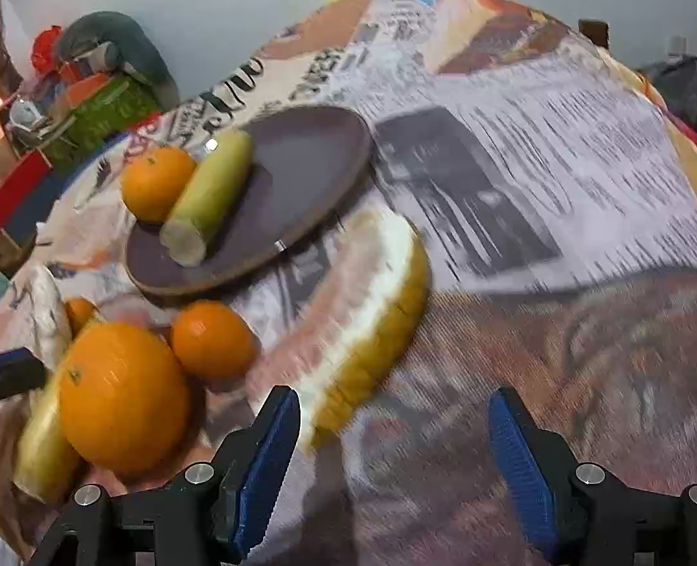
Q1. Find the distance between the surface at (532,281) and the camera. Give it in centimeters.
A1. Its depth is about 17.0 cm.

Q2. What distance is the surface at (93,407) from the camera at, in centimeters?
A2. I'd say 12.8 cm.

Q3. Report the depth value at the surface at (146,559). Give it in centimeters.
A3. It's about 11.7 cm away.

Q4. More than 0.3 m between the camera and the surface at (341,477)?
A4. no

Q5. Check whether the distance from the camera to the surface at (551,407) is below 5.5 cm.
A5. no

